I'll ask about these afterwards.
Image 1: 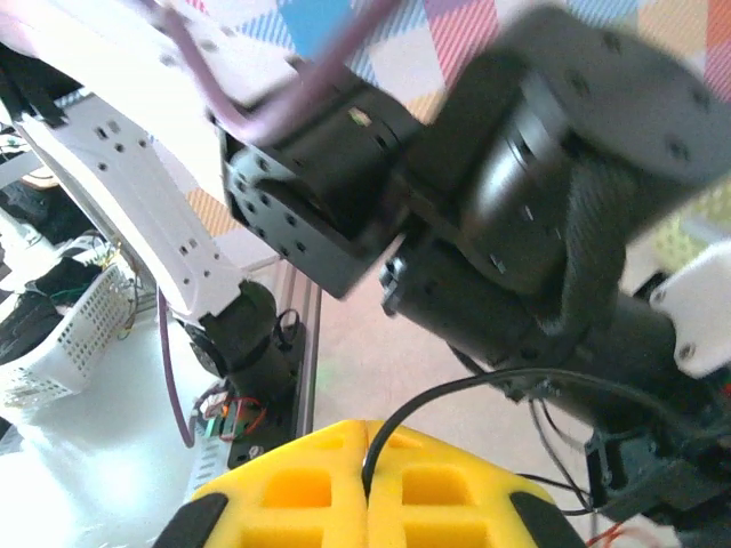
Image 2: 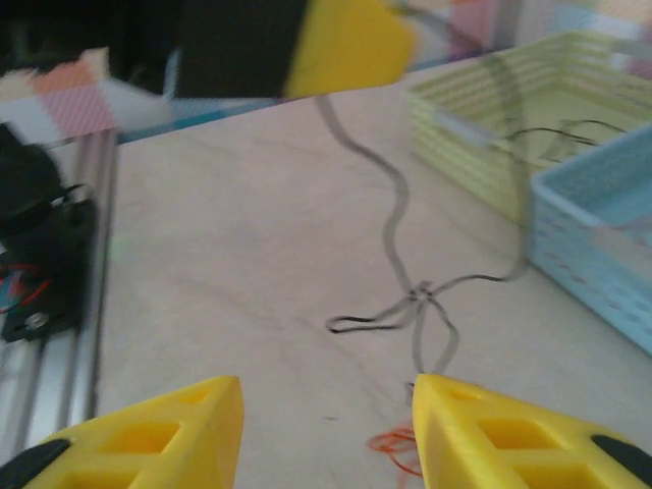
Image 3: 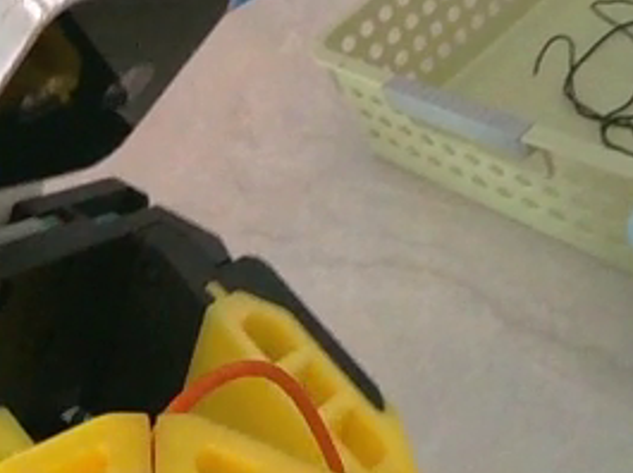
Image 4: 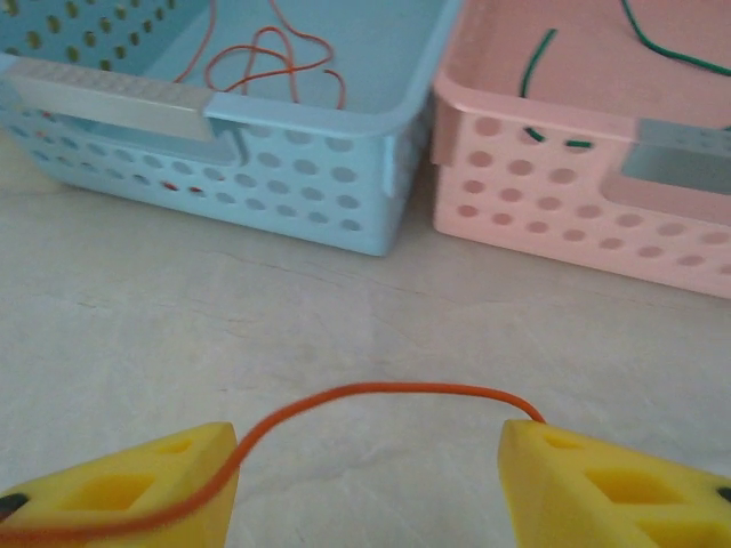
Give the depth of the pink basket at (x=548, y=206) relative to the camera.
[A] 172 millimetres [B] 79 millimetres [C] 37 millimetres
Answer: A
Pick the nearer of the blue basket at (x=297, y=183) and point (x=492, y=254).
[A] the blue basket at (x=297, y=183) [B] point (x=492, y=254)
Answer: A
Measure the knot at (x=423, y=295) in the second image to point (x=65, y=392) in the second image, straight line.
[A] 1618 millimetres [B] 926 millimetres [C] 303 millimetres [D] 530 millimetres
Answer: C
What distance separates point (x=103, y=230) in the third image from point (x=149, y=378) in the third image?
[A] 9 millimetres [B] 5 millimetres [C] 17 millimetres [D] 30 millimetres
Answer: D
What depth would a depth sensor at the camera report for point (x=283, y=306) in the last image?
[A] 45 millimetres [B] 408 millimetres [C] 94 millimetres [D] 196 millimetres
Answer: D
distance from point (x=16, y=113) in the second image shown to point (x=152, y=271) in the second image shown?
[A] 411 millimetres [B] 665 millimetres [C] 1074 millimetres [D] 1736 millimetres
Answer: A
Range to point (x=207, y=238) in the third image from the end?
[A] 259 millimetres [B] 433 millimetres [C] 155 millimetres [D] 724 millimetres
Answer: B
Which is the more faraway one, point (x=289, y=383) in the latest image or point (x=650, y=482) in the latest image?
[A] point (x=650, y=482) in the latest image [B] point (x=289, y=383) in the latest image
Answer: B
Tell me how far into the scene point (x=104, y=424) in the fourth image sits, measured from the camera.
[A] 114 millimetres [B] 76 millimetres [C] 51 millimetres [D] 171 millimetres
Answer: D
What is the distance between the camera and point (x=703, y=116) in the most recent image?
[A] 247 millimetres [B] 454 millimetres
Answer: A
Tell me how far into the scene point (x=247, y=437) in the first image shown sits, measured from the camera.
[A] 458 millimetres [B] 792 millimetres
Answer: A
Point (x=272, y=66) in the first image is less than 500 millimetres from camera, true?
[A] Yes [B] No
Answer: A
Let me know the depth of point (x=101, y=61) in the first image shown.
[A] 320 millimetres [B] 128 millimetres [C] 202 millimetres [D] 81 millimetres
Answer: C
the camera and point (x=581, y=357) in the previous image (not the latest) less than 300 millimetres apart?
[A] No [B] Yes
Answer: A
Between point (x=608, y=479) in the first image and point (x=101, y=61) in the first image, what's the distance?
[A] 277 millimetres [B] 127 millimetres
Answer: A
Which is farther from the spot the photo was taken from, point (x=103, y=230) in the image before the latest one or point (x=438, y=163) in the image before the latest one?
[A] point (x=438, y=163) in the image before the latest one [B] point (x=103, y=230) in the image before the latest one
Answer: A
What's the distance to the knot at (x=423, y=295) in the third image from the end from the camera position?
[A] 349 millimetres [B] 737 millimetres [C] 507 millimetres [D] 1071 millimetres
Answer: A
